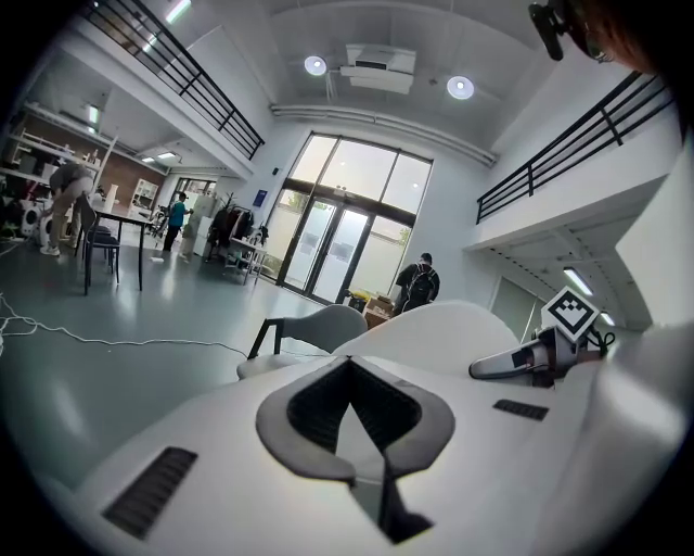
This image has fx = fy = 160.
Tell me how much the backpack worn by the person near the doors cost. Can't tell its price from a photo.
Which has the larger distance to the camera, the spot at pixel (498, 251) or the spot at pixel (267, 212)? The spot at pixel (267, 212).
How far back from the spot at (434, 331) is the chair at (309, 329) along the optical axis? About 0.59 m.
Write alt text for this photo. Fisheye view from a gripper in a bright, high-ceilinged workspace, with chairs nearby and a few people in the background.
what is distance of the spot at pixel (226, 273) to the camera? About 2.94 m.
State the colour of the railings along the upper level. The railings along the upper level are black.
